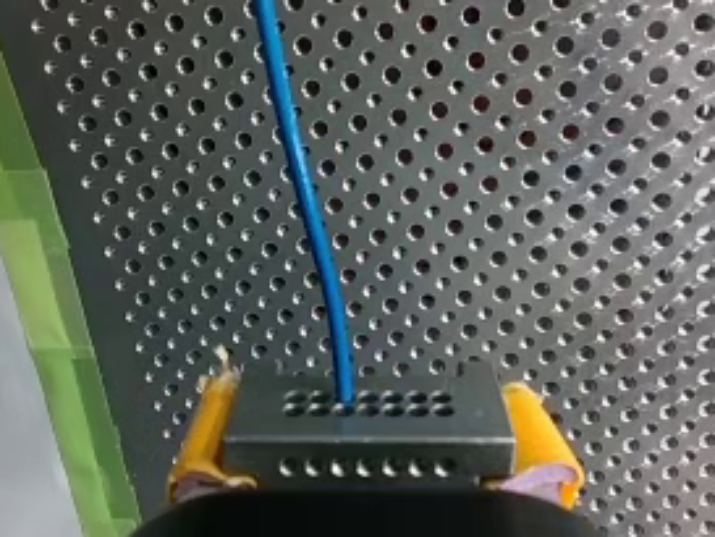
Operator: What's the z-distance of the spot at column 632, row 383 from the camera?
Robot: 432 millimeters
Operator: Which is farther out, the spot at column 711, row 391 or the spot at column 711, row 45?
Robot: The spot at column 711, row 391
Operator: Distance from camera: which is greater, the spot at column 174, row 3 or the spot at column 1, row 430?
Robot: The spot at column 1, row 430
Operator: Tell me the distance from the viewpoint to the spot at column 614, row 268.
Robot: 404 millimeters
Operator: Distance of the spot at column 711, row 391 relative to the spot at column 614, row 268?
Robot: 90 millimeters
Operator: Please tell me the depth of the spot at column 598, row 402 as seen from the camera.
Robot: 434 millimeters
